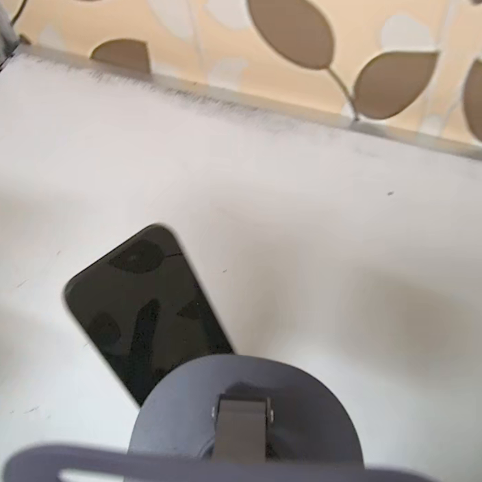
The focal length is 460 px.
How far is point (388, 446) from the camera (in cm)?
36.0
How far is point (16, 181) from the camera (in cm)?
52.0
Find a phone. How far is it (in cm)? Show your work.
Position in the image: (138, 305)
Opposite edges: (94, 343), (199, 284)
Apparent size = √((199 − 94)² + (343 − 284)²) = 120 px
Actual size ≈ 6.8 cm
Depth = focal length × actual size ÷ apparent size = 460 × 6.8 ÷ 120 = 26.1 cm
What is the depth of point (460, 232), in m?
0.44
